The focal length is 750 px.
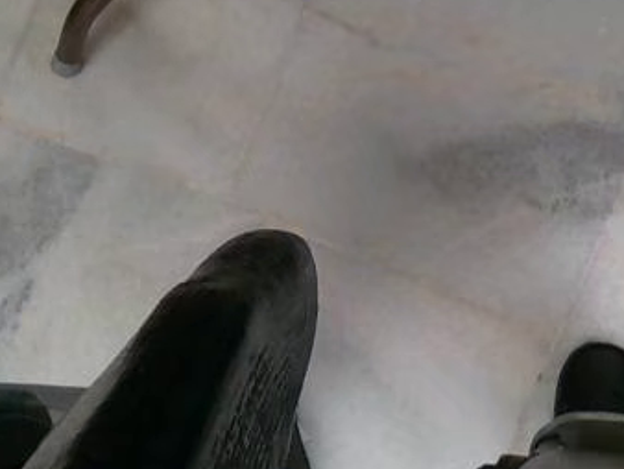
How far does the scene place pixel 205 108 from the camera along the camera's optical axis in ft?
2.367

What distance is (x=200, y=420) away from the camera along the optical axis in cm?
6.3

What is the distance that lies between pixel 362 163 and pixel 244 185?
0.114 metres

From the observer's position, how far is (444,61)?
0.645 metres

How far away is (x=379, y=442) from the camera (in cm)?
63.9

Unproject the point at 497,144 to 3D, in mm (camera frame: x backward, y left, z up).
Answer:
(-623, -159, 76)

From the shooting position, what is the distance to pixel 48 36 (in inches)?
31.38

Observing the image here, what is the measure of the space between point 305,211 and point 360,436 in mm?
201

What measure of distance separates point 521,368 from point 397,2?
1.113 feet

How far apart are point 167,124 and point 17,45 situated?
202 millimetres

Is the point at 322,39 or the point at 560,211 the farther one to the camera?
the point at 322,39

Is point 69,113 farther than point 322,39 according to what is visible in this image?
Yes

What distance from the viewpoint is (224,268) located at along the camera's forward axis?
0.082 meters

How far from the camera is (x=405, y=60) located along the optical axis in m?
0.657

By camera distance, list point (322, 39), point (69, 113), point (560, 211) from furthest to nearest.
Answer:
1. point (69, 113)
2. point (322, 39)
3. point (560, 211)

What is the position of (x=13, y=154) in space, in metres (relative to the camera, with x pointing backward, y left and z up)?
(-0.795, 0.294, 0.081)

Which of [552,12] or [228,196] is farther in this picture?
[228,196]

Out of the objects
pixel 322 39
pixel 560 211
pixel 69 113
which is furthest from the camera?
pixel 69 113

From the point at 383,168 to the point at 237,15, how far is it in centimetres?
20.9

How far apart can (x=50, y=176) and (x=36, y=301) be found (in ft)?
0.402

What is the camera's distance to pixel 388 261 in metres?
0.648

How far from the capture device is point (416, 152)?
0.647 metres

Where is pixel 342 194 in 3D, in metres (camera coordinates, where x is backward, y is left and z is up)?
(-0.668, -0.028, 0.035)
